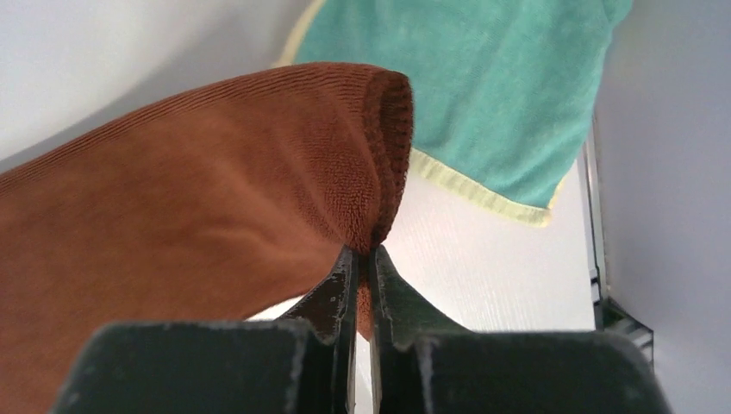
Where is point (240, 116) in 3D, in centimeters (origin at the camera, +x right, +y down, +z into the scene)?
(-6.5, -4.6, 18.9)

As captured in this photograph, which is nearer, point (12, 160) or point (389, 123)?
point (389, 123)

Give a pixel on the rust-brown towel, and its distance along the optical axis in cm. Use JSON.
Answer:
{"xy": [190, 198], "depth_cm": 20.7}

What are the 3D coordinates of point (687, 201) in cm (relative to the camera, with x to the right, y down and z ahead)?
(26.3, -0.5, 30.3)

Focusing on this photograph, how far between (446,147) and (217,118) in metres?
0.15

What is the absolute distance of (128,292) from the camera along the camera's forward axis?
0.21 meters

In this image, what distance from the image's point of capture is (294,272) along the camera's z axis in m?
0.23

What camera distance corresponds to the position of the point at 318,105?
0.561 feet

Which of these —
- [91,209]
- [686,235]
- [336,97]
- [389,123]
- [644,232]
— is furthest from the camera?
[644,232]

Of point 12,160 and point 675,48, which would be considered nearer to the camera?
point 12,160

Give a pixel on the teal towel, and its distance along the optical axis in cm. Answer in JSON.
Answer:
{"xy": [483, 86], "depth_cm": 24.7}

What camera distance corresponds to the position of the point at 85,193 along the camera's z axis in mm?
195

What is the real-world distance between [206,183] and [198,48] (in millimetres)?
75

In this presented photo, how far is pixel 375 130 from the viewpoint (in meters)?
0.13

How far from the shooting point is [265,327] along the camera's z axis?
3.4 centimetres

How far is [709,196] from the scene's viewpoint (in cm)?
28.5

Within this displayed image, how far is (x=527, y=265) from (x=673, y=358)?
0.23 metres

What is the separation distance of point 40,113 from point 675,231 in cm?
46.9

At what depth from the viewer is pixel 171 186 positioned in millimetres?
203
